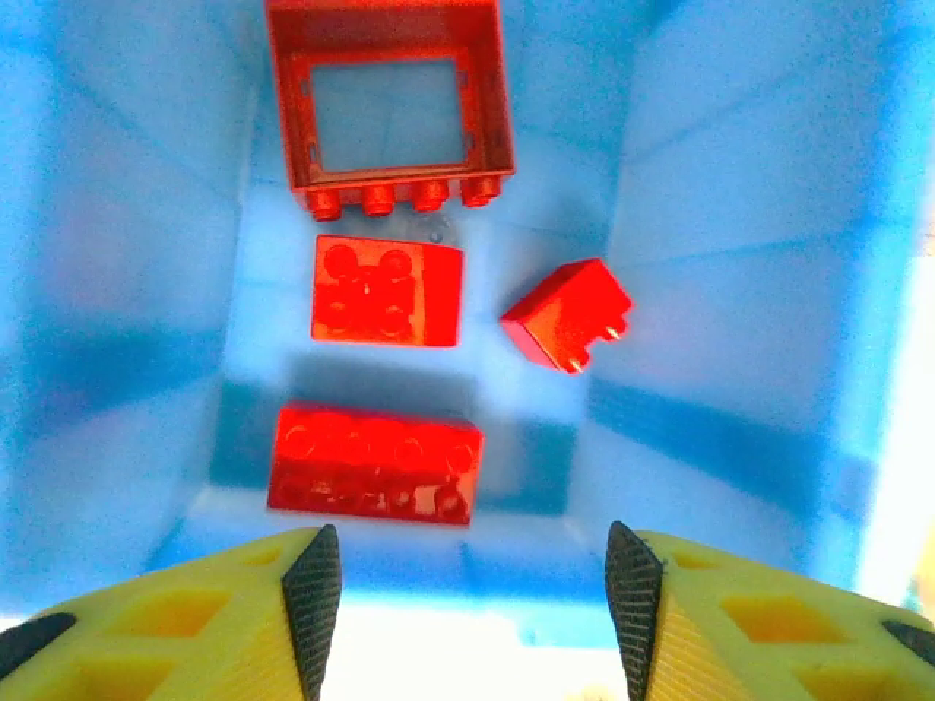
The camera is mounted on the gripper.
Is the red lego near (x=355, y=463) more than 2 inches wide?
no
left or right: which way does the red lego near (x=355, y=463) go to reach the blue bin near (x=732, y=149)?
right
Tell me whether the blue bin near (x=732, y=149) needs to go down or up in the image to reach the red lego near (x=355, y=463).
down
